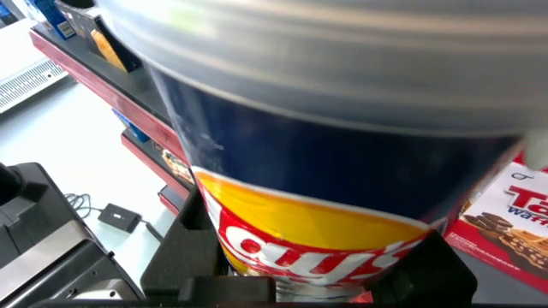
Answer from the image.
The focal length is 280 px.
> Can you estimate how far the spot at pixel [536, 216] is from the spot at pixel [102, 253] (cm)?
53 cm
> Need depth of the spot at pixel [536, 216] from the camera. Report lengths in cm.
19 cm
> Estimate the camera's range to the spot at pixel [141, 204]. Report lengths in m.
1.46 m
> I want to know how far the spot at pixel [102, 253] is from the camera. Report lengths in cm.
44 cm
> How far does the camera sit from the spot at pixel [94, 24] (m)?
0.48 m
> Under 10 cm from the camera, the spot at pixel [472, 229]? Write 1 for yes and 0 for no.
0
